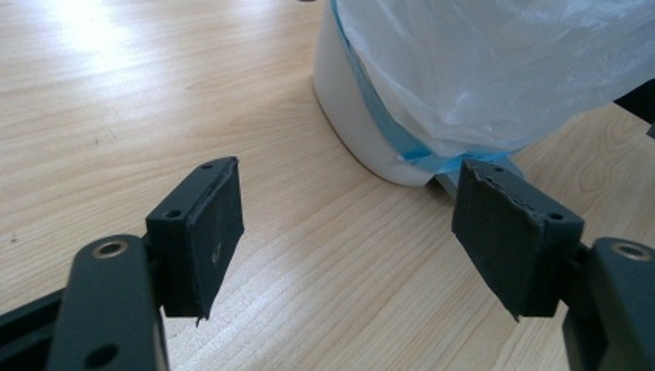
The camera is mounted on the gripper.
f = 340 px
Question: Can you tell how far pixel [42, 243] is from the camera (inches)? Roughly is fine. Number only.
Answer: 7

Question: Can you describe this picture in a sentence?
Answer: Two black gripper fingers are held open above a light wood-grain surface, with a white bin-like container lined with a clear plastic bag behind them.

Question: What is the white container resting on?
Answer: It is resting on the light wood-grain surface.

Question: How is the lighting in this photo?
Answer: Bright, with a glare at the upper left.

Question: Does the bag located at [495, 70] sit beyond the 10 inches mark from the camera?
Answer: No

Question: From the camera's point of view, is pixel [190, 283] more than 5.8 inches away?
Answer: No

